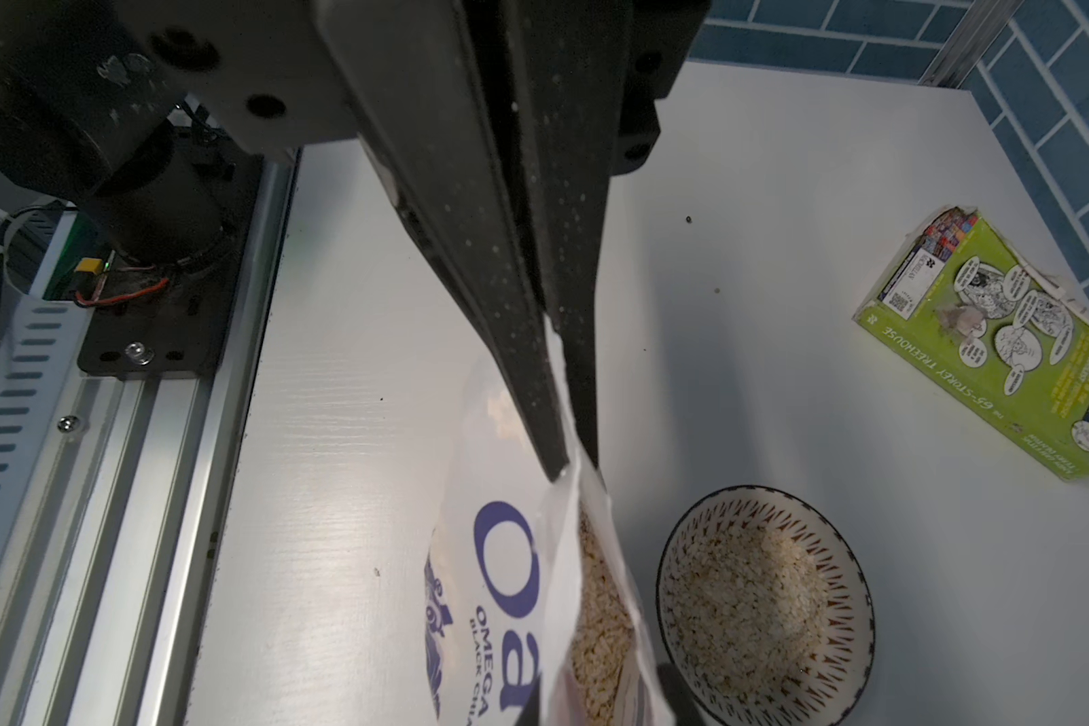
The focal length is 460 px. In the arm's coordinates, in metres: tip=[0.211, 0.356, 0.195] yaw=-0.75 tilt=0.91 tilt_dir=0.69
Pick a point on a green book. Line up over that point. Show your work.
Green book: at (996, 339)
Where the gripper would land: (544, 664)
Error right in the image ≈ 0.329 m
Error up in the image ≈ 0.210 m
Image right, in the arm's axes = (cos(yaw), sin(yaw)) = (cos(-0.75), sin(-0.75)) = (0.732, -0.682)
Image up, in the arm's axes = (-sin(yaw), cos(yaw)) = (0.682, 0.732)
Move = error right × image right + error up × image up = 0.329 × (0.732, -0.682) + 0.210 × (0.682, 0.732) = (0.384, -0.071) m
Target = tip + move = (0.211, 0.356) + (0.384, -0.071) = (0.595, 0.285) m
Length of the move = √(0.384² + (-0.071)²) = 0.391 m
Lined up to begin with (within 0.02 m)? 0.391 ≥ 0.02, so no
